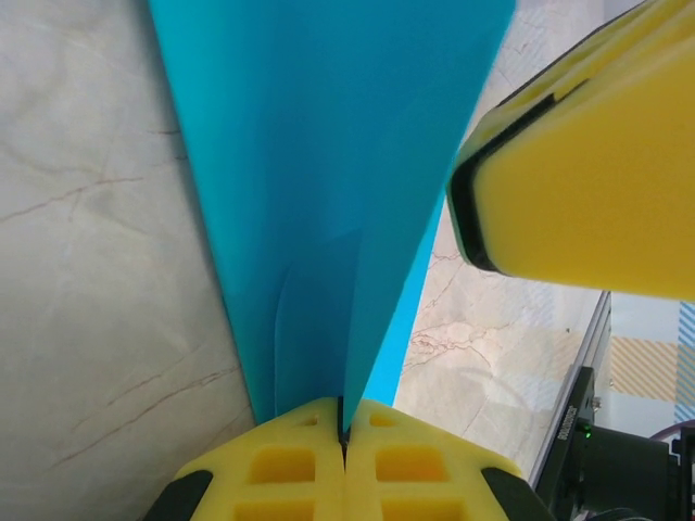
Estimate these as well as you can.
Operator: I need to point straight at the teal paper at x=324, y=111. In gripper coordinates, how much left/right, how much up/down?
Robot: 0.004 m to the left, then 0.063 m up
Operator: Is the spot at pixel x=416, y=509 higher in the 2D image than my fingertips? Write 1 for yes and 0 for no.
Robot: 0
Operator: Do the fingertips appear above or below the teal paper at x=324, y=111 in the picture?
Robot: below
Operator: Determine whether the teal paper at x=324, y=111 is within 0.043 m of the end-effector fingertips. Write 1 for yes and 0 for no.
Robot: 0
